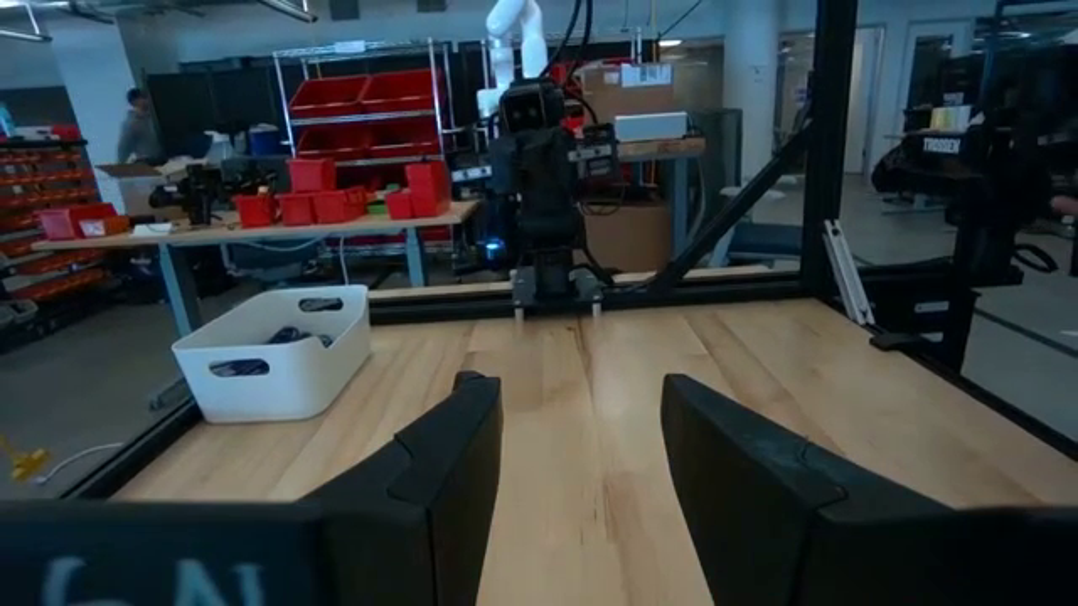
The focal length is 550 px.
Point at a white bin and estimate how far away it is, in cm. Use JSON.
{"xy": [287, 394], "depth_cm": 51.1}
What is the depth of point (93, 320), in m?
3.860
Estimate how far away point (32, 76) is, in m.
4.231
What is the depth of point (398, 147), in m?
3.965
